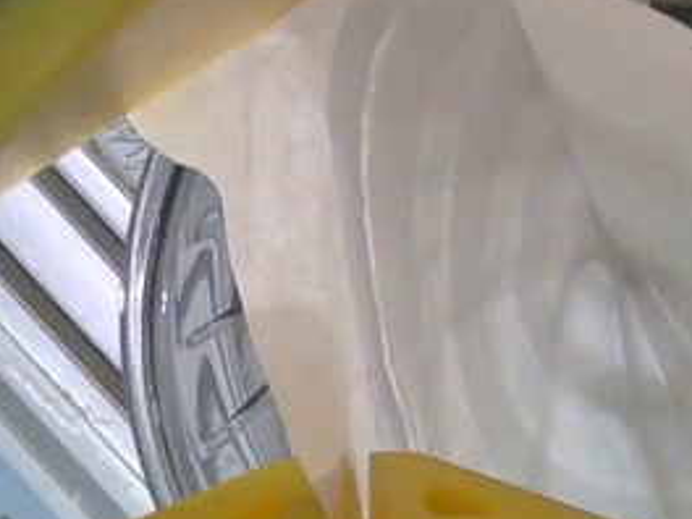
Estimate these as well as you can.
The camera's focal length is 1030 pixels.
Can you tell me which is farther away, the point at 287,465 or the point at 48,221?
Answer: the point at 48,221
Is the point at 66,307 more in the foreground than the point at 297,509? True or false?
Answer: false
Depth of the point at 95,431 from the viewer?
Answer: approximately 31 cm
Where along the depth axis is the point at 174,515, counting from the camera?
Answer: approximately 8 cm
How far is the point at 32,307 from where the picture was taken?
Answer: approximately 30 cm
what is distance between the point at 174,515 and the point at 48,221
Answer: approximately 23 cm
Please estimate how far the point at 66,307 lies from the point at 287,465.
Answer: approximately 22 cm
